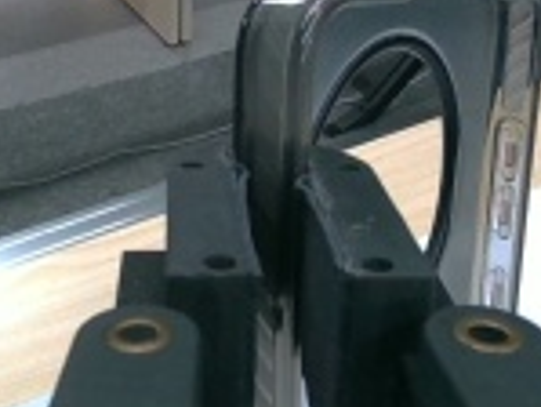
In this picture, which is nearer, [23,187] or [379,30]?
[379,30]

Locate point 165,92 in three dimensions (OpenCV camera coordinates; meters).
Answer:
(-0.232, -0.243, 1.696)

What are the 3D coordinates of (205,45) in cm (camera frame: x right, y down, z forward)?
(-15.8, -37.8, 185.6)

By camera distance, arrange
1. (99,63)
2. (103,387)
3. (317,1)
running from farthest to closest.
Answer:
(99,63) → (317,1) → (103,387)

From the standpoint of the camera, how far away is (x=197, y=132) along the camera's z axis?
159.4 centimetres

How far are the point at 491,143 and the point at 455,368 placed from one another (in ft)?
0.223

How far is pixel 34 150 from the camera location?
1.522 m

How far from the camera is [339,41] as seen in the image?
10.0 cm

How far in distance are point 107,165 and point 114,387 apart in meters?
1.470

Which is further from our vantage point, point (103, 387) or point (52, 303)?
point (52, 303)

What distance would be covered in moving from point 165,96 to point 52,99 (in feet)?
0.793

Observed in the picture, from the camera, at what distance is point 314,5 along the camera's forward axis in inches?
3.82

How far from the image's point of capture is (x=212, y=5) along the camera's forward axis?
1.996m

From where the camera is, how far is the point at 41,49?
1.805m

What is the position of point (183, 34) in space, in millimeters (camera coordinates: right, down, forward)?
(-206, -397, 1820)

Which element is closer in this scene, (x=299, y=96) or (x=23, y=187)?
(x=299, y=96)

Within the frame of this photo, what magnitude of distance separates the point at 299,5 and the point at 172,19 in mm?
1756

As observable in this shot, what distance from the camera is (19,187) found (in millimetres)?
1442

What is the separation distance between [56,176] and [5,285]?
3.629 feet

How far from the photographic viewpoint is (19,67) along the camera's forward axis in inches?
68.43

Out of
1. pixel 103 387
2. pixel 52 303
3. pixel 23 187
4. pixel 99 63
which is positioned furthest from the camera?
pixel 99 63

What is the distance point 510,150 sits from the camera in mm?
131

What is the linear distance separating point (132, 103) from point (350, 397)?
1.623 meters
